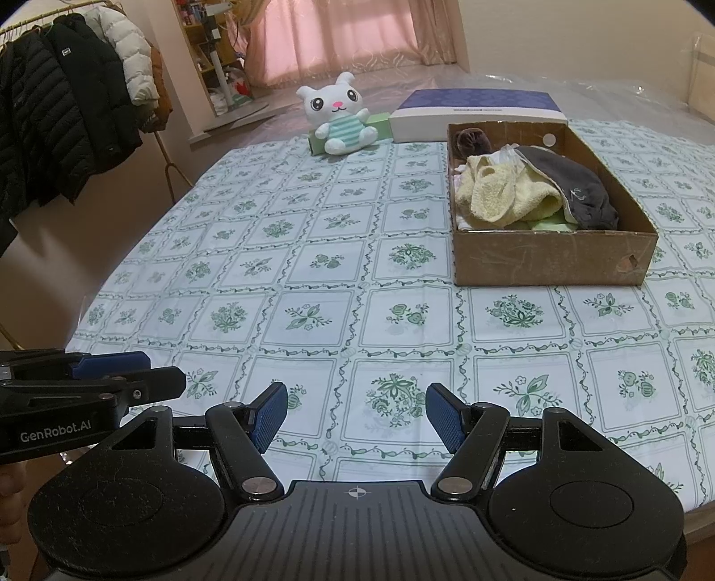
**Hey, which is nearer the camera, the cardboard box located at x=554, y=257 or pixel x=168, y=359?**
the cardboard box located at x=554, y=257

**I'd like the distance from the camera to the yellow towel located at x=501, y=192.**
31.8 cm

**depth of the dark grey cap located at x=577, y=192**
33.1 cm

**How far does the camera sit from the white plush bunny located at x=342, y=116?**
59.2 cm

**Out of the desk located at x=313, y=277 and pixel x=511, y=444, which is closer in?**
pixel x=511, y=444

